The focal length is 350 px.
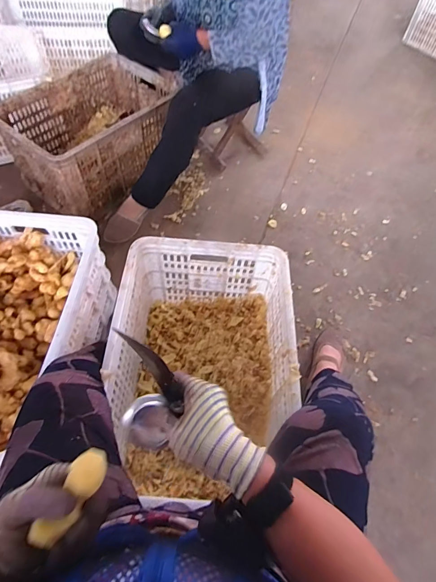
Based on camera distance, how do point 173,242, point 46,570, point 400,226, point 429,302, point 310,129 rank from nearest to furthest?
point 46,570
point 173,242
point 429,302
point 400,226
point 310,129

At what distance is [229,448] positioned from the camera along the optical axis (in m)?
0.351

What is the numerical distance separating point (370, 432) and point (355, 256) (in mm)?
707

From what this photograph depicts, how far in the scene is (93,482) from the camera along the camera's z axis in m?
0.334

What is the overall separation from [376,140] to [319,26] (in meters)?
0.987

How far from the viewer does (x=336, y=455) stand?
1.624 ft

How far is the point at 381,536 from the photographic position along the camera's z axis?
0.801 meters

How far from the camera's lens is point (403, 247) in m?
1.190

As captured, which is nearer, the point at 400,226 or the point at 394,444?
the point at 394,444

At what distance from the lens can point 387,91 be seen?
167.6cm

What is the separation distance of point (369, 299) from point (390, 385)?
0.256 metres

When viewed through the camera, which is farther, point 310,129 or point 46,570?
point 310,129

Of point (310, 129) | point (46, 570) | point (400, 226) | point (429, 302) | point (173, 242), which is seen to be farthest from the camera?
point (310, 129)

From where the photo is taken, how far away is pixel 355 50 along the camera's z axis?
6.112 ft

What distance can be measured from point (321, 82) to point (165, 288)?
139.6 centimetres

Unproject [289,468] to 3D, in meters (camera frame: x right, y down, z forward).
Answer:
(0.102, 0.252, 0.499)

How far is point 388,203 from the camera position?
4.228 feet

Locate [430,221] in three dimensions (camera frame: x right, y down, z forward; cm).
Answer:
(76.9, -25.3, 127.0)

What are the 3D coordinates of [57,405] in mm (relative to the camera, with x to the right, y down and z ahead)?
(-231, 164, 503)

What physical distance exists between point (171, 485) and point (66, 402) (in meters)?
0.382

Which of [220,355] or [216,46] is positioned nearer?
[220,355]

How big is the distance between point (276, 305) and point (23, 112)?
1.018 meters

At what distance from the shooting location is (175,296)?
97.6 cm
